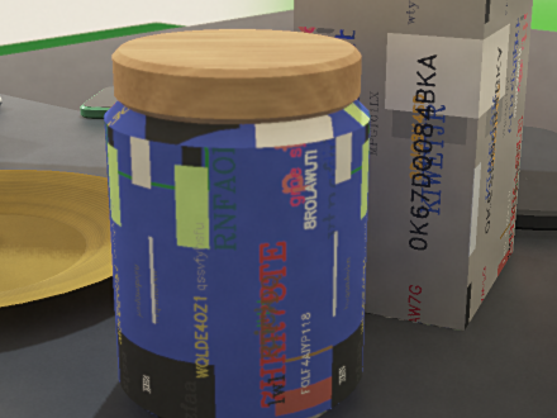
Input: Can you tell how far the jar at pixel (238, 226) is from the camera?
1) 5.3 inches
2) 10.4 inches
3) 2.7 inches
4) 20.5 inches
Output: 2
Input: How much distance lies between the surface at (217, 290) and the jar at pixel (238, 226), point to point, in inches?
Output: 0.8 inches
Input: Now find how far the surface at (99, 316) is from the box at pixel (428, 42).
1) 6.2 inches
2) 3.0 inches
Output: 1
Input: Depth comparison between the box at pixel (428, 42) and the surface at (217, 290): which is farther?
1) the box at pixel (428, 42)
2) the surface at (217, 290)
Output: 1
